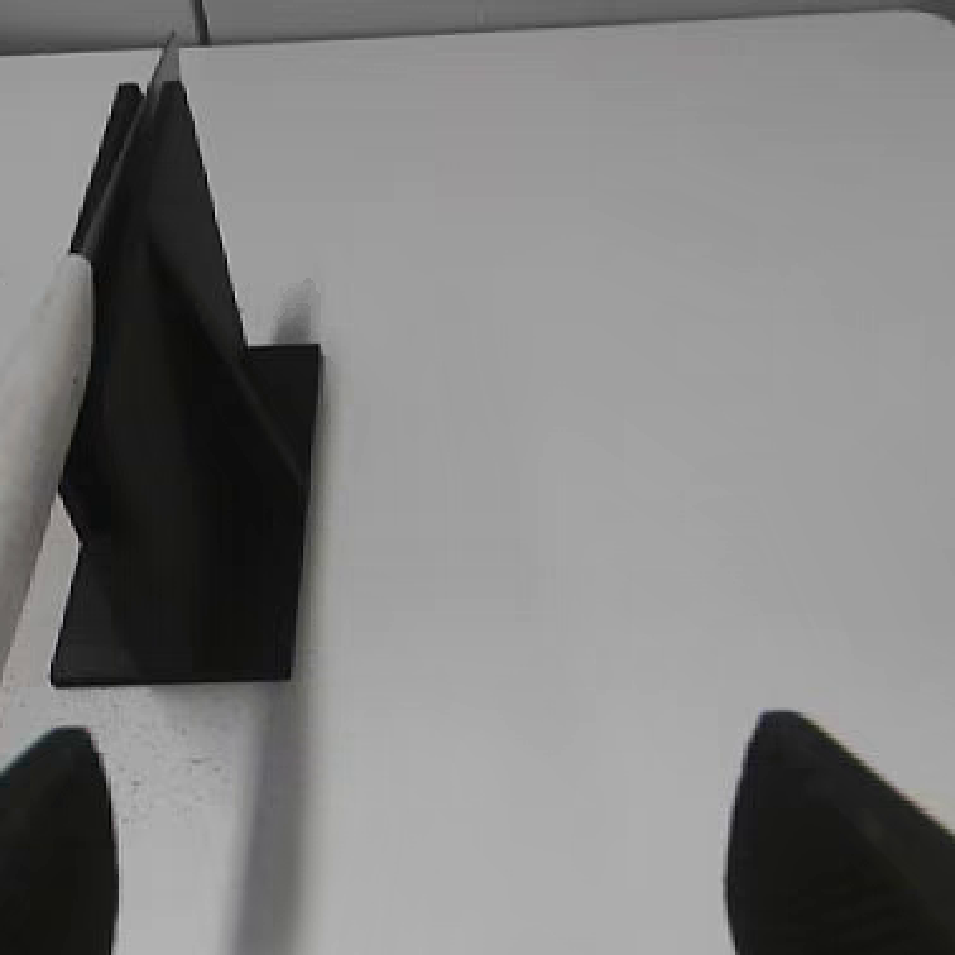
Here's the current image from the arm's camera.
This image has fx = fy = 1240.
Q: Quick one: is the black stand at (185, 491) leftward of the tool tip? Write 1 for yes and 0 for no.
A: 1
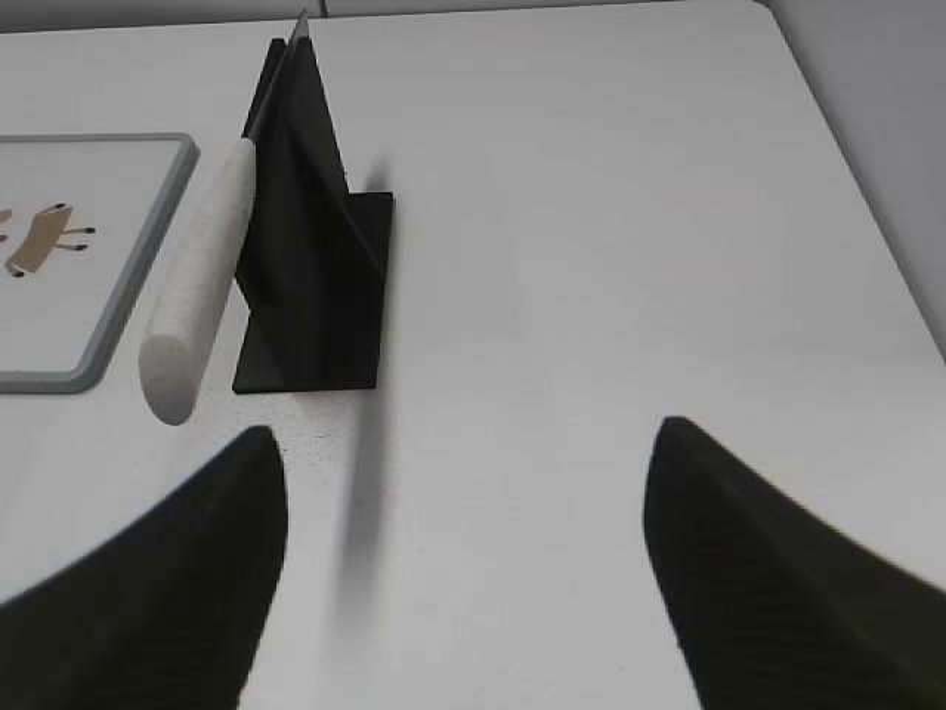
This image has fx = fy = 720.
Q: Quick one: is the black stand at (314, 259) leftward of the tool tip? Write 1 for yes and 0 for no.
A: 1
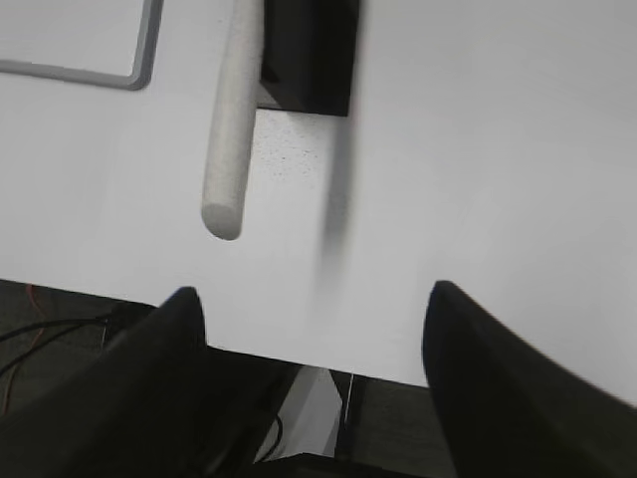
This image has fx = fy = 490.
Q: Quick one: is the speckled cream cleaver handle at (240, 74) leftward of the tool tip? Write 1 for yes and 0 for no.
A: 1
